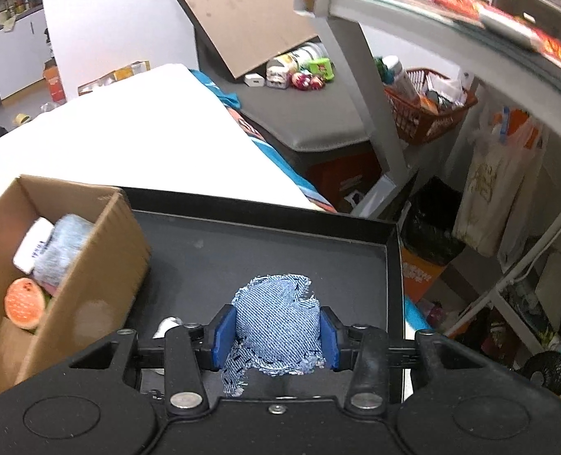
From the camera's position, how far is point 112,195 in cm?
21.4

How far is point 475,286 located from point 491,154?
446 millimetres

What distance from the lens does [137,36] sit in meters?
1.211

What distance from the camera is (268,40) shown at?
2.150 ft

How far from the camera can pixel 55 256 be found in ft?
0.623

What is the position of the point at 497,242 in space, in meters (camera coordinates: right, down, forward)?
(0.392, 0.023, 0.454)

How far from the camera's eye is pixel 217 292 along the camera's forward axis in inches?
10.52

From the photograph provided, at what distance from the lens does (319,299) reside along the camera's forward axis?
0.869ft

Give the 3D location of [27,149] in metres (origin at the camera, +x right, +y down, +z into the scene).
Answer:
(-0.503, -0.162, 0.445)

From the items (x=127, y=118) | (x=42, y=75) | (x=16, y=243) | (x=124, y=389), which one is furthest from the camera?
(x=42, y=75)

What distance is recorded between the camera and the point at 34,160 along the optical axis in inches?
16.36

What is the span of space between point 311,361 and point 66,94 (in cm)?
172.8

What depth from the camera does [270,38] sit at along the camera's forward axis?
657mm

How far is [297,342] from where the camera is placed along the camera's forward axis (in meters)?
0.123

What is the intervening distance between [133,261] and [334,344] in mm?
192

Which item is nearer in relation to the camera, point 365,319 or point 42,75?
point 365,319

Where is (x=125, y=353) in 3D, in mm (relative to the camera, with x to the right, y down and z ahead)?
(-44, 35, 73)

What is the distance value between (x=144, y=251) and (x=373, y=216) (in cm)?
51.5

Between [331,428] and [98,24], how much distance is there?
5.587ft

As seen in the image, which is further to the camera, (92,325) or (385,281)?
(385,281)

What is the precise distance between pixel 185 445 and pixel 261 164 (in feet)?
1.164

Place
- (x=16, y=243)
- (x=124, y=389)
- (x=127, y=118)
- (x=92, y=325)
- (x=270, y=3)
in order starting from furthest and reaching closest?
(x=270, y=3) > (x=127, y=118) > (x=16, y=243) > (x=92, y=325) > (x=124, y=389)

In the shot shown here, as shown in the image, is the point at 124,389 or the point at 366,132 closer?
the point at 124,389
